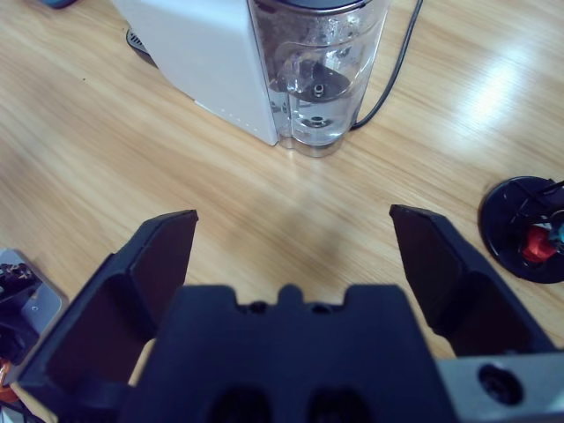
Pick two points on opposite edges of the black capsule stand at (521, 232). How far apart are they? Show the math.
Physical size ~ 10.3 cm
Edges: (521, 176), (521, 277)
Size in the image = 277 - 176 = 101 px
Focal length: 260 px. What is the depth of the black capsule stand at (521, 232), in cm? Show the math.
Depth = focal length * physical size / size in the image = 260 * 10.3 / 101 = 26.5 cm
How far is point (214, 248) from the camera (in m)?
0.283
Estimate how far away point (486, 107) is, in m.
0.303
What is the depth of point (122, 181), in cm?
31.2
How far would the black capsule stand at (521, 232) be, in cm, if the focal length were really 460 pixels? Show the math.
Depth = focal length * physical size / size in the image = 460 * 10.3 / 101 = 46.9 cm
